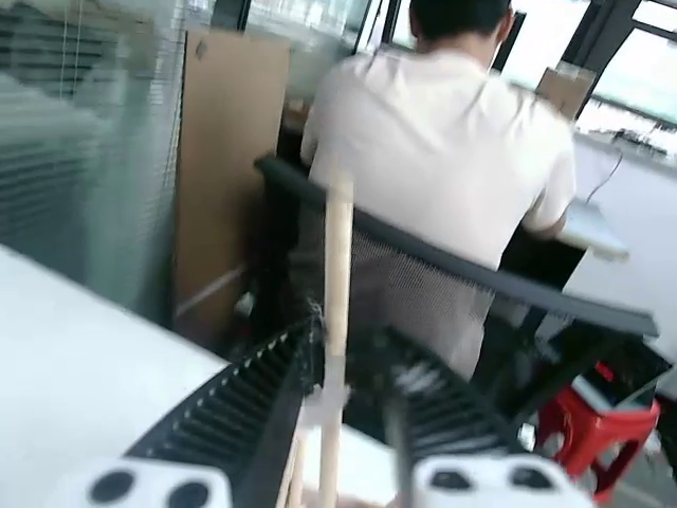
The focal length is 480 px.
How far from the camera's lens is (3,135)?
2.422 feet

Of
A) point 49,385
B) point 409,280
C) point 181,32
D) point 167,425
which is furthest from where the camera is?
point 181,32

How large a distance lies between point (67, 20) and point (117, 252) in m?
0.459

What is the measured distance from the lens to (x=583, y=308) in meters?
0.480

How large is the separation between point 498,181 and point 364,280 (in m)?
0.233

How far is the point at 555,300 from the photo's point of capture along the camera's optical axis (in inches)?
18.84

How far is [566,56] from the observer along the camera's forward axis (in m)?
1.734

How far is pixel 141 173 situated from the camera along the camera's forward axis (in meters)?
0.998

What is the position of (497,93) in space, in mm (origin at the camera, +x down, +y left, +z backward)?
(-223, -206, -663)

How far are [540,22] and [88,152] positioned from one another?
1.587 metres

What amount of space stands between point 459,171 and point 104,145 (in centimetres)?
66.4

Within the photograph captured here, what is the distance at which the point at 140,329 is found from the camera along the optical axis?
20.21 inches

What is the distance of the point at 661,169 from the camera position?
1707 millimetres

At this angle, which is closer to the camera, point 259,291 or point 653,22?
point 259,291

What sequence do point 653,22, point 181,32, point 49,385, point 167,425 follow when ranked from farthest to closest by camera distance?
point 653,22, point 181,32, point 49,385, point 167,425

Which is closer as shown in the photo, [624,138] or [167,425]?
[167,425]

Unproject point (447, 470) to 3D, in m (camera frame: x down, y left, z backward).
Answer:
(0.036, -0.016, -0.079)

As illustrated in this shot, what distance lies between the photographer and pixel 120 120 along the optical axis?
906 millimetres

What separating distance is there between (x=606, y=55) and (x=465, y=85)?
4.457 feet

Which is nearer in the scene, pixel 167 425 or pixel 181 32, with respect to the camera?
pixel 167 425

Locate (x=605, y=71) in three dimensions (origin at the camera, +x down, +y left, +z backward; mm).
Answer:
(-656, -921, -1718)

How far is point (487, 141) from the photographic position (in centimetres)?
65.5

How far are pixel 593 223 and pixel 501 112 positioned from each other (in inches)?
39.99
